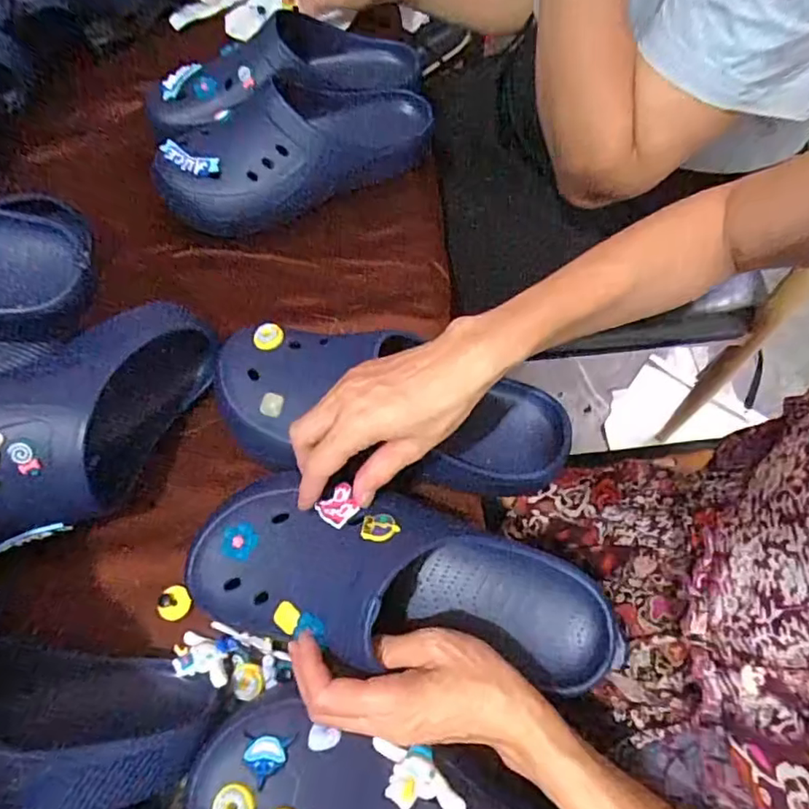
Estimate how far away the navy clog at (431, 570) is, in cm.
38.3
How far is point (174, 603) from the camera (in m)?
0.429
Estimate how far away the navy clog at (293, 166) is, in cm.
58.1
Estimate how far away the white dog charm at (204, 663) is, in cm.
40.6
